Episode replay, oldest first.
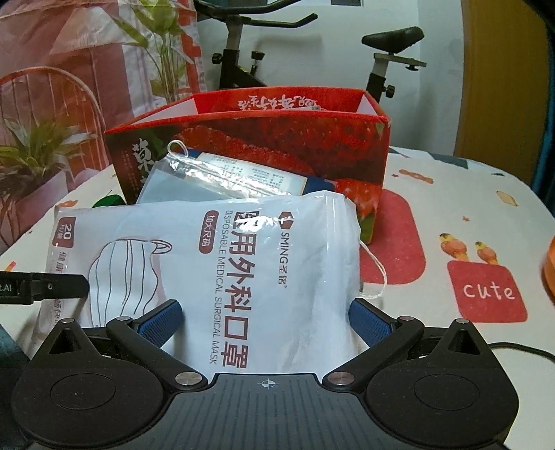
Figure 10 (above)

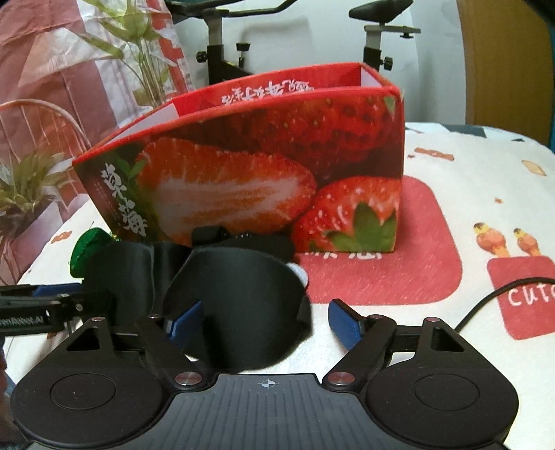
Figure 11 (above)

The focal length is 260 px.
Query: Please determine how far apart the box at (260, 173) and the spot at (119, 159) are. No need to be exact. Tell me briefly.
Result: Straight line: 13 centimeters.
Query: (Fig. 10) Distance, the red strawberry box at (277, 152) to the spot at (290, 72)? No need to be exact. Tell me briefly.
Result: That's roughly 114 centimeters.
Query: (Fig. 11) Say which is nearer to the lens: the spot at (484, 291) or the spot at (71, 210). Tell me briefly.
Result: The spot at (484, 291).
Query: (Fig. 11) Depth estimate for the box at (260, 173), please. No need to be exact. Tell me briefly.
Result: 17 centimeters.
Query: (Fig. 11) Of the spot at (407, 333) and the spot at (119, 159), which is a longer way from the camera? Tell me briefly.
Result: The spot at (119, 159), by depth.
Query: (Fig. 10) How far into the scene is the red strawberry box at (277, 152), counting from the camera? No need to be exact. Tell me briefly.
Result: 21 centimeters from the camera.
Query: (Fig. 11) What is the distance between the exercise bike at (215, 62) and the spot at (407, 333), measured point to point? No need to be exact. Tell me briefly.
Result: Estimated: 106 centimeters.
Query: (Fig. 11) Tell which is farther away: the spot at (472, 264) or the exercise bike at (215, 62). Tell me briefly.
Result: It's the exercise bike at (215, 62).
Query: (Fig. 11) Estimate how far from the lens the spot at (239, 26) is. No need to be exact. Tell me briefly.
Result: Maybe 90 centimeters.
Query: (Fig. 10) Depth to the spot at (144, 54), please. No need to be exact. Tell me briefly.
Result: Around 53 centimeters.
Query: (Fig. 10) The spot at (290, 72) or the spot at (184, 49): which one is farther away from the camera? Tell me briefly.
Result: The spot at (290, 72) is deeper.
